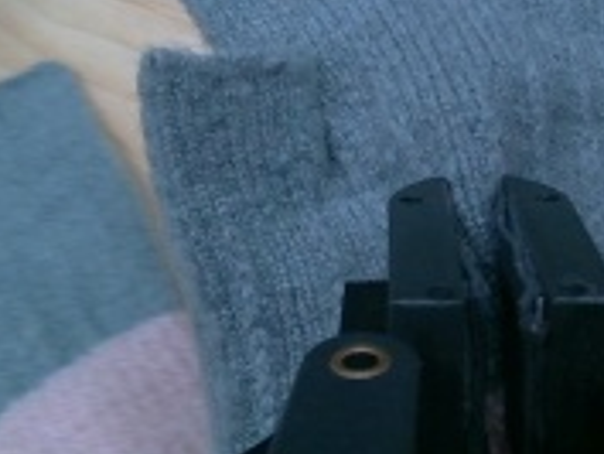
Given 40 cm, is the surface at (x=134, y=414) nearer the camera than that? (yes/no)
yes
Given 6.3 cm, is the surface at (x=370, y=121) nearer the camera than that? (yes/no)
no
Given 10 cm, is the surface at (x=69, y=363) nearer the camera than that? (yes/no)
no
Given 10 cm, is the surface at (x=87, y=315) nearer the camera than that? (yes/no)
no
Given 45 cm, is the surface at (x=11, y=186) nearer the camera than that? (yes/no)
yes
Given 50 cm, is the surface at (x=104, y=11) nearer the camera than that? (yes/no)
yes
